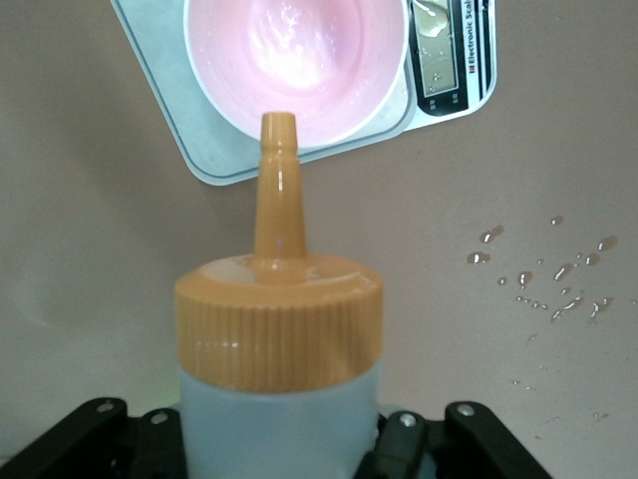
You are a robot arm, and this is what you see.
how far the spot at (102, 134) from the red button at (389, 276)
Red button not found
I'd like to know which is nearer the camera: the sauce bottle at (279, 369) or the spot at (403, 284).
The sauce bottle at (279, 369)
What's the distance between the spot at (344, 77) and the spot at (124, 434)?
0.194 m
I want to know how far the spot at (186, 298) is from the camera.
0.083 m
